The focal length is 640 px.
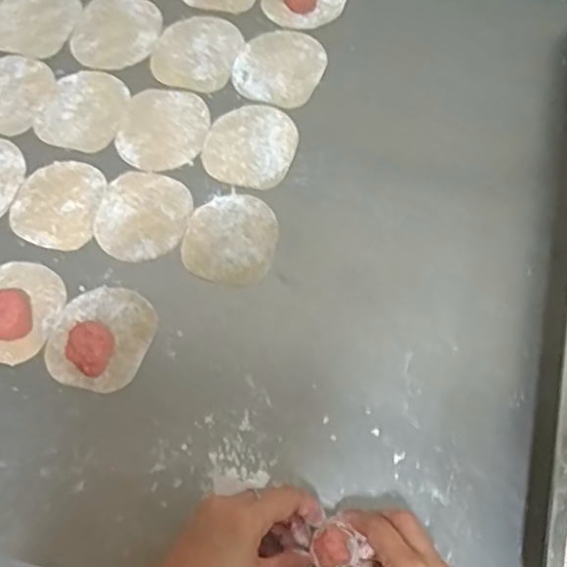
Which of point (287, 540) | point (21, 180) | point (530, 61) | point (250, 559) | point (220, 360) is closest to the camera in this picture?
point (250, 559)

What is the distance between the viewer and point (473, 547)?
470mm

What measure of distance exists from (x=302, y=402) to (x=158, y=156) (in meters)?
0.254

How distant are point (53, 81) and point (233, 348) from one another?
308mm

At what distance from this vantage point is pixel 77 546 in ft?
1.490

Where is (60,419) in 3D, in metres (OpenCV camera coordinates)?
(-0.172, 0.105, 0.487)

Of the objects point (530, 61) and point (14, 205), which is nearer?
point (14, 205)

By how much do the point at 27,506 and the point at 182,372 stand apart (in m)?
0.150

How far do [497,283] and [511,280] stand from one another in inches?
0.51

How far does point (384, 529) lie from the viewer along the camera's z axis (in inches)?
16.42

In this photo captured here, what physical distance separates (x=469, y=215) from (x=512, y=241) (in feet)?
0.137

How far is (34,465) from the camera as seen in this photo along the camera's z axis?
1.553ft

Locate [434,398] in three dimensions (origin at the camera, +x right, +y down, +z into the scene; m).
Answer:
(0.119, 0.091, 0.510)

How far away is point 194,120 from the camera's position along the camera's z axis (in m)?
0.588

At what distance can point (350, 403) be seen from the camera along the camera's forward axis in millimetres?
500

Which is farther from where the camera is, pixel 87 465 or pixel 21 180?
pixel 21 180

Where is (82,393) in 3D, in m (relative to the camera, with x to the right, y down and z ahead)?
(-0.158, 0.087, 0.496)

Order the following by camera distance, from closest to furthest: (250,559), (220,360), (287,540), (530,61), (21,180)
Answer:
1. (250,559)
2. (287,540)
3. (220,360)
4. (21,180)
5. (530,61)

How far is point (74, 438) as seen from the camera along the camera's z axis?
0.482m

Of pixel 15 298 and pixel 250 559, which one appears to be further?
pixel 15 298

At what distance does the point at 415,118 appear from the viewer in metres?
0.593

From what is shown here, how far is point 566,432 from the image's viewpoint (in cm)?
45.5

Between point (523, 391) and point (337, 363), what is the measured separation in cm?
14.9
